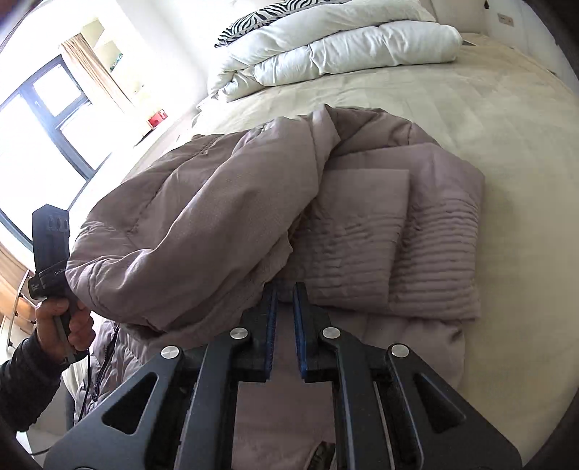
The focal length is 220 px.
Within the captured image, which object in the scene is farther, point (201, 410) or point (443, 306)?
point (443, 306)

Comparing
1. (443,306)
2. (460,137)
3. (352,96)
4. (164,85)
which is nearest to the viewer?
(443,306)

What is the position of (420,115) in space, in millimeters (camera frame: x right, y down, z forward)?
(235, -199, 289)

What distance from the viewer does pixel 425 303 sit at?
0.122 m

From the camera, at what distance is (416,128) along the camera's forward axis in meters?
0.196

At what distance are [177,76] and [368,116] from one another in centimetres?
203.1

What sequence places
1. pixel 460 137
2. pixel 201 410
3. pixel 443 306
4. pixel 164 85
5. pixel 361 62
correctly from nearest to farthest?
pixel 201 410 < pixel 443 306 < pixel 460 137 < pixel 361 62 < pixel 164 85

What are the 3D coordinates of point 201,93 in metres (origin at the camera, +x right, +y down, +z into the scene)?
(-0.764, -1.309, 1.703)

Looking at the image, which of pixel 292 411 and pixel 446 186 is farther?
pixel 446 186

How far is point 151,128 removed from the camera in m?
1.925

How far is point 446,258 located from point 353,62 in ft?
2.192

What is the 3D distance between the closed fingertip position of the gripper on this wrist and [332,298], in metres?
0.038

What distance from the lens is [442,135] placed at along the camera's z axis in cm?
24.4

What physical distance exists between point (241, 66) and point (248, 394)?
3.054ft

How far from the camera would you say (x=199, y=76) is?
1642mm

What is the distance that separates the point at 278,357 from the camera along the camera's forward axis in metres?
0.151

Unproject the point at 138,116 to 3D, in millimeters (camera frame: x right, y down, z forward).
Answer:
(-1551, -1239, 1774)

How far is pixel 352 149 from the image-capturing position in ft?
0.687

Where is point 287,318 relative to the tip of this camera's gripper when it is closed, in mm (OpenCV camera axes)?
(3, 30, 34)

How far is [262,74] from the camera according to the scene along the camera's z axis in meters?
0.665

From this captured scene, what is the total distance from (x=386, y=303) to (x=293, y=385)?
0.091 meters

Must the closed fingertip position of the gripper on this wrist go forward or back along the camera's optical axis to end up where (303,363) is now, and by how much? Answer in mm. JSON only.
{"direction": "back", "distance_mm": 67}

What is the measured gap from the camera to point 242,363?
0.061 meters

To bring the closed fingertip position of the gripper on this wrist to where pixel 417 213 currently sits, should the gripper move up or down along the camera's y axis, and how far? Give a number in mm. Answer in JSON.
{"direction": "up", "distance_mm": 52}

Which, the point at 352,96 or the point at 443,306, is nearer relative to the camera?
the point at 443,306

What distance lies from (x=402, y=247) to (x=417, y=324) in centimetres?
5.8

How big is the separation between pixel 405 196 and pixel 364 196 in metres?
0.034
